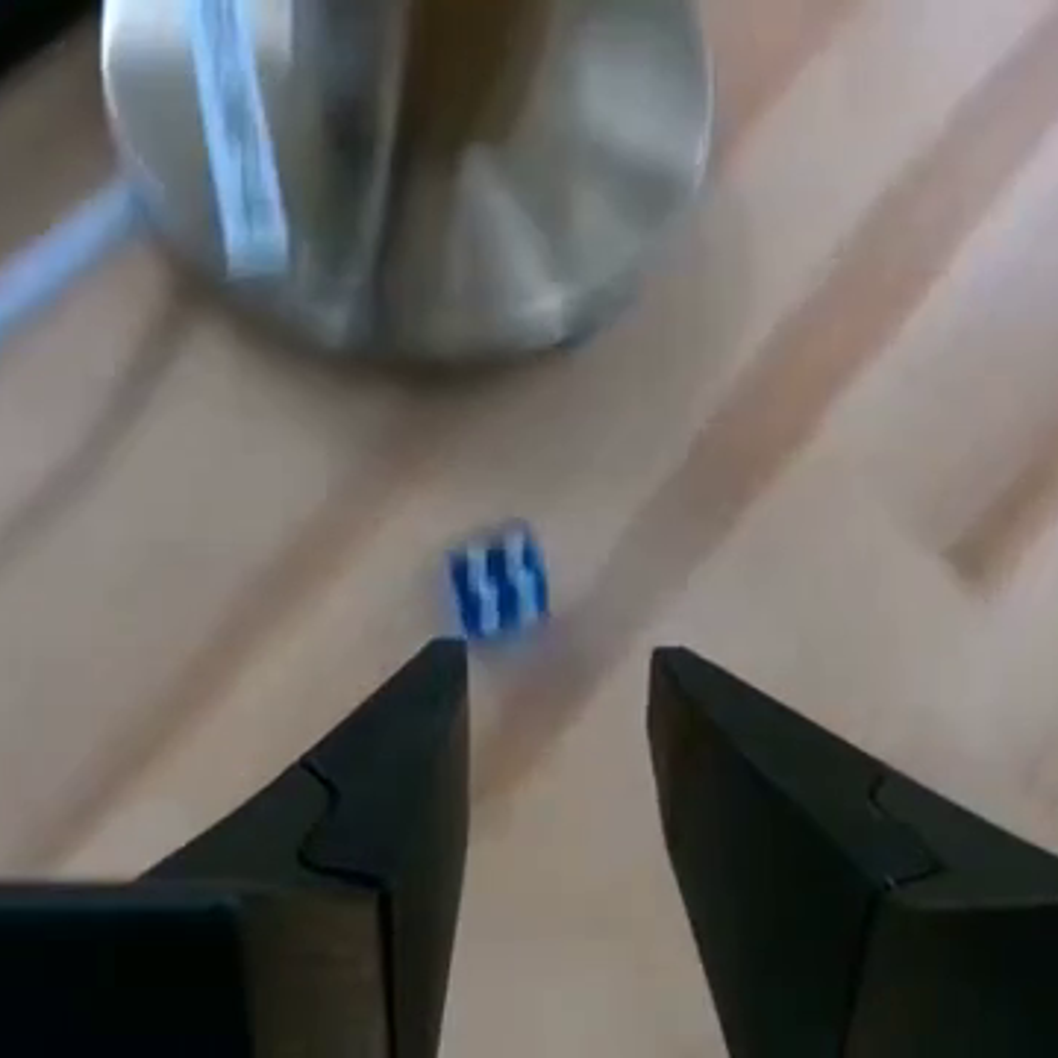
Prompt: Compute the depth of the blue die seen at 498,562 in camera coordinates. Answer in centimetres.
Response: 15.0 centimetres

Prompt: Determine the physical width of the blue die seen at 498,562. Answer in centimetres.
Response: 1.5 centimetres

